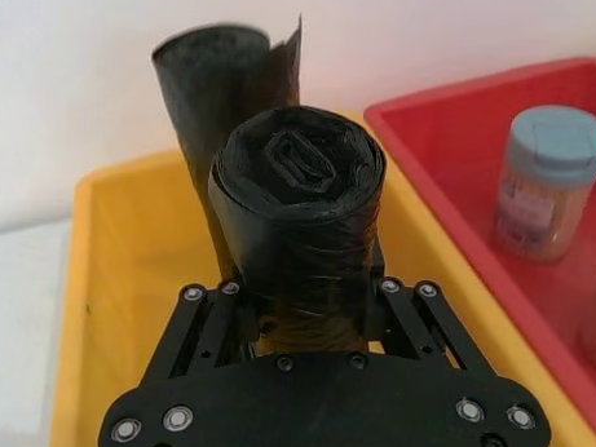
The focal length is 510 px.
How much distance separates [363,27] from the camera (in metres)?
0.353

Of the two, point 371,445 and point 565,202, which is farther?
point 565,202

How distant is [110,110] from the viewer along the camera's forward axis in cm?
34.2

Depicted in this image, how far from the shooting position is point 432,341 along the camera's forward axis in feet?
0.468

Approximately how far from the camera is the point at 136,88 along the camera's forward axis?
0.336 meters

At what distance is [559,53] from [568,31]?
1.8cm

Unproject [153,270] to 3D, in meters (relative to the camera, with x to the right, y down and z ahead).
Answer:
(-0.097, 0.031, 0.344)

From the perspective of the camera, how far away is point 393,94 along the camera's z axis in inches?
15.52

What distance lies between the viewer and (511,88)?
1.167 ft

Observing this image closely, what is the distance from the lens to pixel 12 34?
0.293 m

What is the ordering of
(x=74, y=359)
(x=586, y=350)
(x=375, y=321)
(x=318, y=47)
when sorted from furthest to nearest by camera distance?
(x=318, y=47) → (x=586, y=350) → (x=74, y=359) → (x=375, y=321)

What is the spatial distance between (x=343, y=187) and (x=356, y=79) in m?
0.273

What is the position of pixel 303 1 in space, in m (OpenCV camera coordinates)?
(0.004, -0.147, 0.330)

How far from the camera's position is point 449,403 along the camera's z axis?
109 millimetres

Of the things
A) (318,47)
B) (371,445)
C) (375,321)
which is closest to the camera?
(371,445)

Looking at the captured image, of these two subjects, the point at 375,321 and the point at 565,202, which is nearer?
the point at 375,321

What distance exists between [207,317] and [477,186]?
0.282 m

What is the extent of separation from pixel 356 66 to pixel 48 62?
208mm

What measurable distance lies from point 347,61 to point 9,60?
22.2 centimetres

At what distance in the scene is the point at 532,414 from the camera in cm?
11.0

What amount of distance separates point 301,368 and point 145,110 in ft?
0.905

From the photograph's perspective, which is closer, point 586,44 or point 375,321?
point 375,321

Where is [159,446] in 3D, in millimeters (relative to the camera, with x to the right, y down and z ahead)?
(-27, 44, 102)
